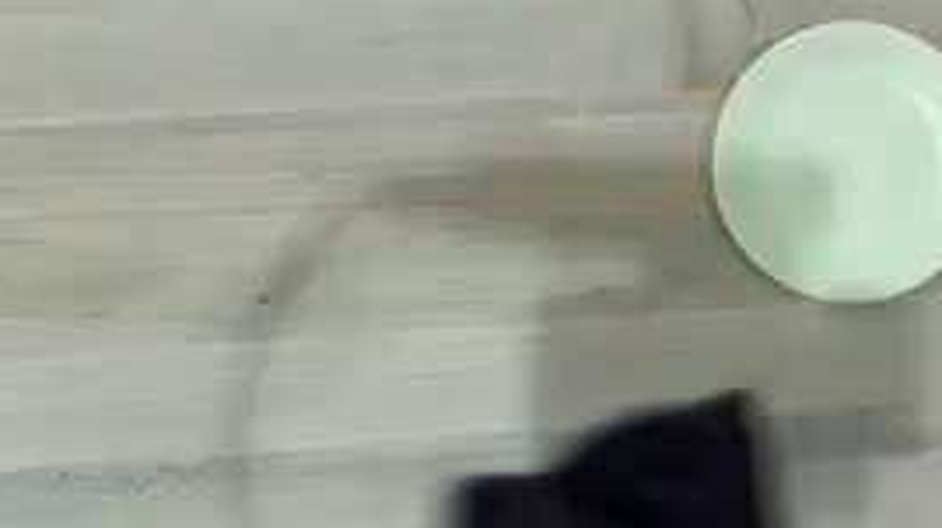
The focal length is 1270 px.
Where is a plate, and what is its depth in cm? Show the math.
Location: (849, 162)
Edges: (850, 22), (850, 302)
Size in pixels = 302 - 22 = 280 px
Actual size ≈ 11.5 cm
Depth = focal length · actual size / size in pixels = 1270 · 11.5 / 280 = 52.2 cm
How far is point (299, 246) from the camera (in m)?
0.521
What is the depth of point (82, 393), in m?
0.519
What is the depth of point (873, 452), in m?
0.539
